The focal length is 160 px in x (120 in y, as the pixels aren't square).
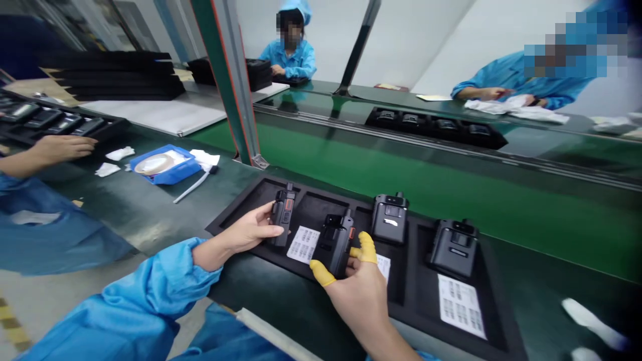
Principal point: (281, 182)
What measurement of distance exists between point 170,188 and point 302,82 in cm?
122.7

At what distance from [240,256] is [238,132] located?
35.7 cm

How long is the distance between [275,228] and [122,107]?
1019 mm

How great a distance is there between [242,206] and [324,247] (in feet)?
0.667

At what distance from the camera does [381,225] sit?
0.316 metres

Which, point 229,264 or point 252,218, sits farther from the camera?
point 229,264

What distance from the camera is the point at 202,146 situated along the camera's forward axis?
0.582 meters

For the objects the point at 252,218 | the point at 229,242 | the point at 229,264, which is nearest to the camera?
the point at 229,242

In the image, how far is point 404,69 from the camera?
189.5cm

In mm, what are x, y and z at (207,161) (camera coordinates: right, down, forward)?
(-227, -86, 495)

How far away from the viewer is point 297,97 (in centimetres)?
158.8

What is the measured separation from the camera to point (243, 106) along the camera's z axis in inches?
12.90

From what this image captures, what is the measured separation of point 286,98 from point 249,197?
1599 millimetres

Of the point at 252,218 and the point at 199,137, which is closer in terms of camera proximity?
the point at 252,218

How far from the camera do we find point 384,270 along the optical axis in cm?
28.3

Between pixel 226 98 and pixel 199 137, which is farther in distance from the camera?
pixel 199 137

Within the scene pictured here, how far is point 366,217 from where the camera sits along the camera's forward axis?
1.144ft

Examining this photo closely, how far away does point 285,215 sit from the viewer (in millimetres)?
252

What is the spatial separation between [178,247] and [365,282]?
0.272 m

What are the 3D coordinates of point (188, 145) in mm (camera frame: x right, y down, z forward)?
(-339, -181, 587)

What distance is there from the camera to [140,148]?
57.6 centimetres

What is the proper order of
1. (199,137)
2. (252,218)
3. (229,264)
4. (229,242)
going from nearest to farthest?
(229,242) < (252,218) < (229,264) < (199,137)

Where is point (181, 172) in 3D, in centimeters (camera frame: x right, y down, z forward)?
(-26.9, -3.7, 43.3)
